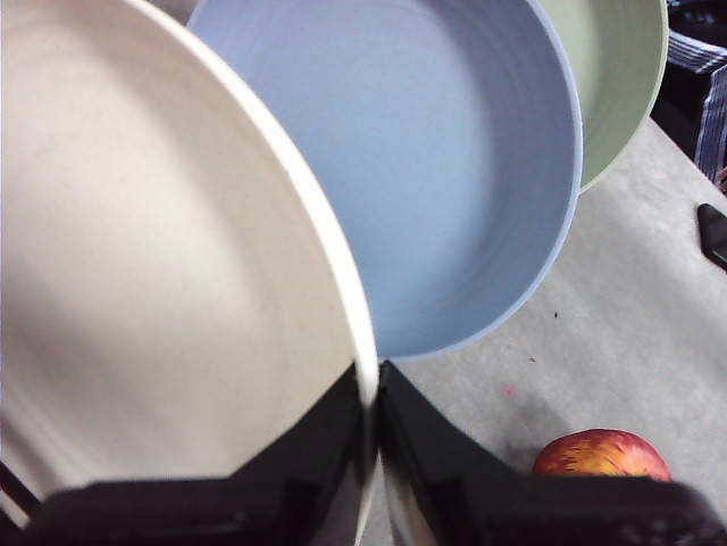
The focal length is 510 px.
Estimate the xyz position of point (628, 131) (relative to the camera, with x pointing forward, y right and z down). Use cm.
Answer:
(30.8, 15.2, -8.5)

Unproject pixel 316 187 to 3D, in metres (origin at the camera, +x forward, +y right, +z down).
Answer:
(0.110, -0.012, -0.019)

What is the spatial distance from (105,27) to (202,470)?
135 millimetres

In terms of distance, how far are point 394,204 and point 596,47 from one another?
17.2 cm

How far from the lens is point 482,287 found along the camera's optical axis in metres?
0.243

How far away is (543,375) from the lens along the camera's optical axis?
0.378 metres

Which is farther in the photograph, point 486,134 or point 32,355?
point 486,134

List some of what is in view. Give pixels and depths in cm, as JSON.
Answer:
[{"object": "blue plate", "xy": [453, 171], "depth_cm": 23.9}]

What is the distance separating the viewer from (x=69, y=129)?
152 mm

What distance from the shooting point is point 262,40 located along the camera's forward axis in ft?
0.811

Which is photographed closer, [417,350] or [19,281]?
[19,281]

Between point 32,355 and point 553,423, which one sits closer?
point 32,355

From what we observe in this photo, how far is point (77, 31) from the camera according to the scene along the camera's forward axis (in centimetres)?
13.5

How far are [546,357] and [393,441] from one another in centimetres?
31.6

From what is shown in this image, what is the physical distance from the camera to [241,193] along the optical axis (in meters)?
0.137

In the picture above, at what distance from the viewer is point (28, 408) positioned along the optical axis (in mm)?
193

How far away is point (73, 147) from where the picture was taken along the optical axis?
15.4cm

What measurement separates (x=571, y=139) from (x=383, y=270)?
11.1cm
